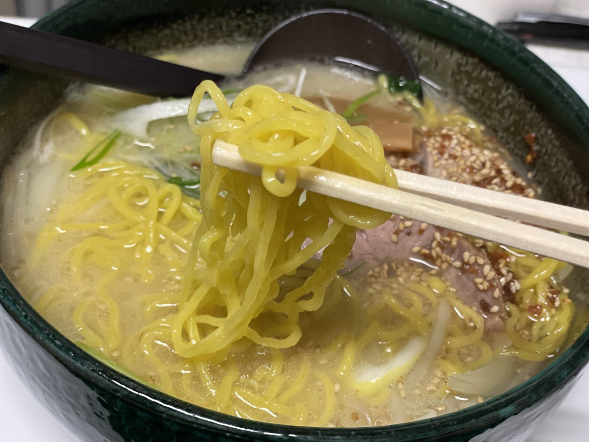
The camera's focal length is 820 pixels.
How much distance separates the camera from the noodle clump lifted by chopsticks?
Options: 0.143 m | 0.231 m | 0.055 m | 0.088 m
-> 0.231 m
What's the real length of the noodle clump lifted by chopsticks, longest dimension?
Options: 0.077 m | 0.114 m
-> 0.077 m
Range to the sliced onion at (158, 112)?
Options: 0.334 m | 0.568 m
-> 0.334 m
